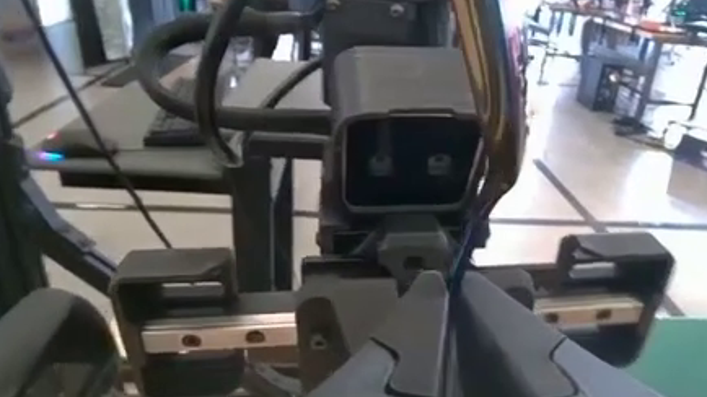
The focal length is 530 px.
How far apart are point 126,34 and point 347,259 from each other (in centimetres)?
527.7

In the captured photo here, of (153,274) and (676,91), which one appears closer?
(153,274)

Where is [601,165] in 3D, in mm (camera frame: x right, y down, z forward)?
(1786, -240, 3630)

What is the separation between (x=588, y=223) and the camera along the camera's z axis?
2.839 metres

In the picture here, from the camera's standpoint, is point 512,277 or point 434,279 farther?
point 512,277

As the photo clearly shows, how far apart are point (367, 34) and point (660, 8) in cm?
528.0

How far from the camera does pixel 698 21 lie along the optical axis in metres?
3.829

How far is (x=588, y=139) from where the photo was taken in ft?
13.577

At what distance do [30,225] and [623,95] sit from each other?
16.561ft

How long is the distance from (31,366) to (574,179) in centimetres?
347.0

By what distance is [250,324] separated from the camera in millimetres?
176

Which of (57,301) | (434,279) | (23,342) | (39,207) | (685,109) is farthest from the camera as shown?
(685,109)

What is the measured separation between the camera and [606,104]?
15.476 feet

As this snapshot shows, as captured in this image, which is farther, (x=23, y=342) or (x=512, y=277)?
(x=23, y=342)

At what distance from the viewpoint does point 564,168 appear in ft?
11.577

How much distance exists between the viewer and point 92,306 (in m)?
0.367

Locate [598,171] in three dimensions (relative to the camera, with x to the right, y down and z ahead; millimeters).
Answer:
(1713, -188, 3529)

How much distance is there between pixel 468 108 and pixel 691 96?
16.654 feet

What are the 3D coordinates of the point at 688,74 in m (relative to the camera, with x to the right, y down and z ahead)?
(2.870, -1.070, 4.244)

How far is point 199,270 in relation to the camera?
0.165m

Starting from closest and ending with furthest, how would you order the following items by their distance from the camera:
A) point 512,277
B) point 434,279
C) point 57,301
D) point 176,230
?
point 434,279, point 512,277, point 57,301, point 176,230

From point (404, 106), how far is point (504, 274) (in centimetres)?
6.0

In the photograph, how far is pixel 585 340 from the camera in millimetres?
191
